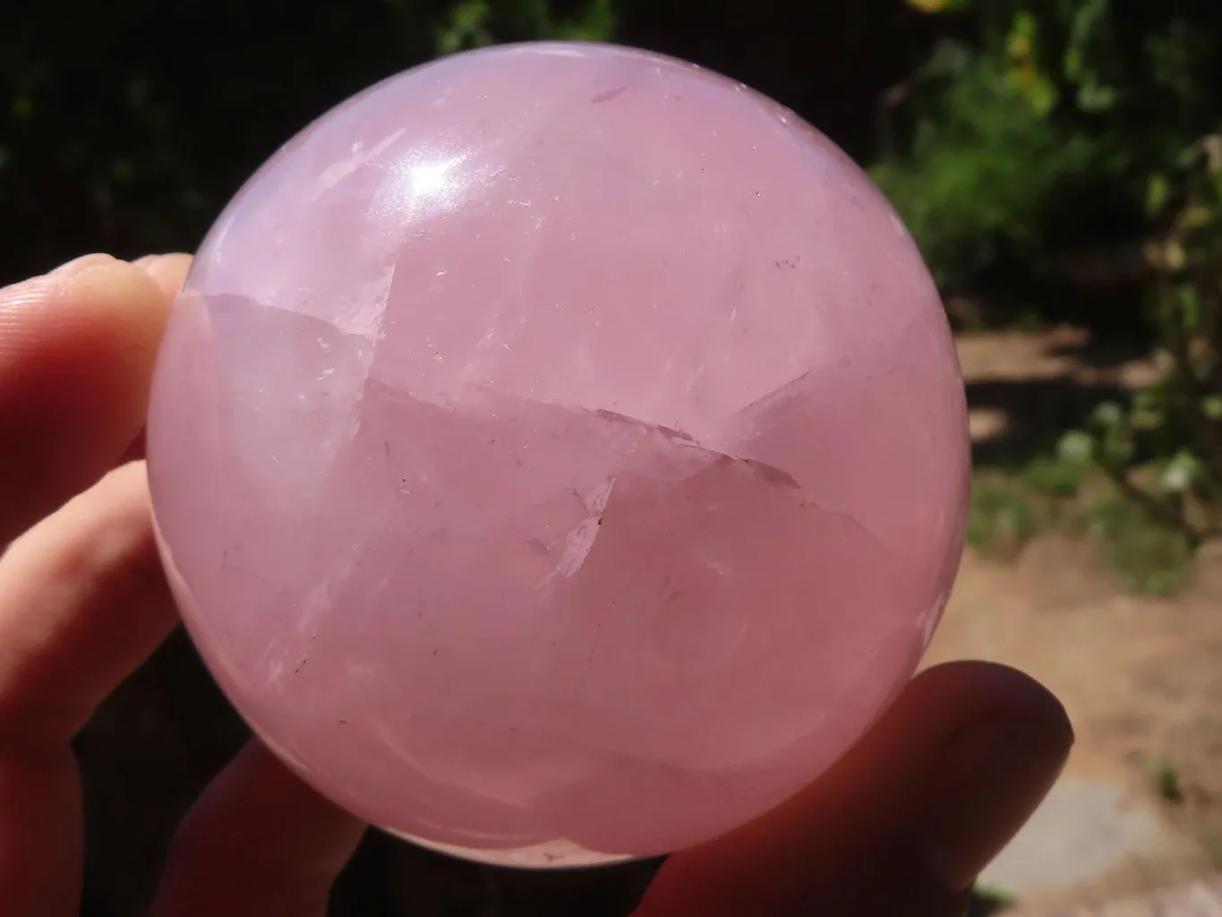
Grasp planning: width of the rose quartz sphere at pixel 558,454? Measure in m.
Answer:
Approximately 0.063 metres.
